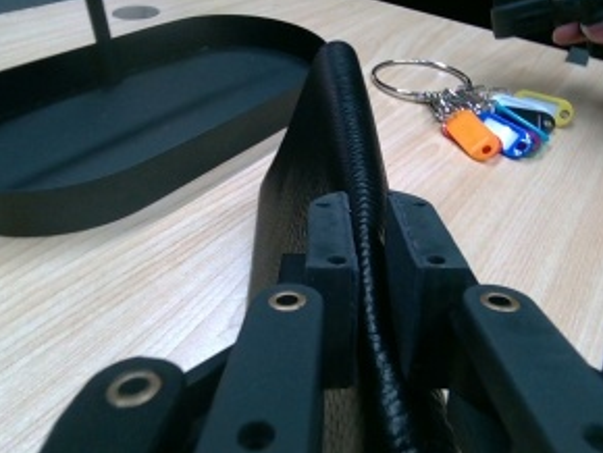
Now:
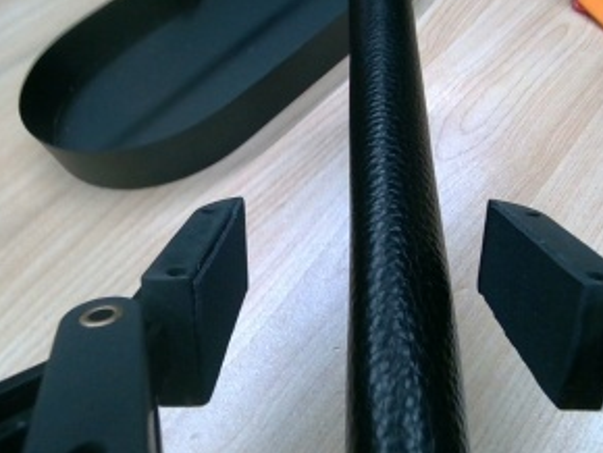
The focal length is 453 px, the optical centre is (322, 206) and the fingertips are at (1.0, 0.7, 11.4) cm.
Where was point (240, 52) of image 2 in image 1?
[154, 128]
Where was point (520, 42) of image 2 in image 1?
[402, 152]
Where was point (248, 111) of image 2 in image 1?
[158, 174]
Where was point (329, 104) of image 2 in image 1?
[236, 181]
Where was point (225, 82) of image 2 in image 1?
[137, 150]
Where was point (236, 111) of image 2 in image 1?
[145, 172]
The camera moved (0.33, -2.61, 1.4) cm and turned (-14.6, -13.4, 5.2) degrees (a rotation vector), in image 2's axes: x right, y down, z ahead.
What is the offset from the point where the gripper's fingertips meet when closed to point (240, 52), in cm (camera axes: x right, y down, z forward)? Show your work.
Match in image 1: (154, 128)
Lens distortion: small
Without the rotation = (154, 128) rotated by (14.6, 13.4, -5.2) degrees = (248, 21)
Disparity in y = 21 − 52 = -31 px
Pixels from centre = 21 − 206 = -185 px
Depth = (focal length × move down − pixels from centre × move ahead) / disparity = (453 × (-2.61) − (-185) × 1.4) / (-31) = (-1182.33 − (-259)) / (-31) = -923.33 / (-31) = 29.8 cm
Right of the camera = (x − centre x) × depth / focal length = (240 − 322) × 29.8 / 453 = -5.4 cm
Down from the camera = (y − centre y) × depth / focal length = (52 − 206) × 29.8 / 453 = -10.1 cm
Offset = (right, down, depth) − fingertips = (-5.4, -10.1, 29.8) − (1.0, 0.7, 11.4) = (-6.4, -10.8, 18.4) cm
If I closed now, would that point be between the fingertips? no
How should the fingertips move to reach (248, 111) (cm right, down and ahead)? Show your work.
Match in image 1: (158, 174)
Lens distortion: small
Without the rotation = (158, 174) rotated by (14.6, 13.4, -5.2) degrees = (259, 69)
Disparity in y = 69 − 111 = -42 px
Pixels from centre = 69 − 206 = -137 px
Depth = (focal length × move down − pixels from centre × move ahead) / disparity = (453 × (-2.61) − (-137) × 1.4) / (-42) = (-1182.33 − (-191.8)) / (-42) = -990.53 / (-42) = 23.6 cm
Right of the camera = (x − centre x) × depth / focal length = (248 − 322) × 23.6 / 453 = -3.9 cm
Down from the camera = (y − centre y) × depth / focal length = (111 − 206) × 23.6 / 453 = -4.9 cm
Offset = (right, down, depth) − fingertips = (-3.9, -4.9, 23.6) − (1.0, 0.7, 11.4) = (-4.9, -5.6, 12.2) cm
If I closed now, would that point be between the fingertips? no
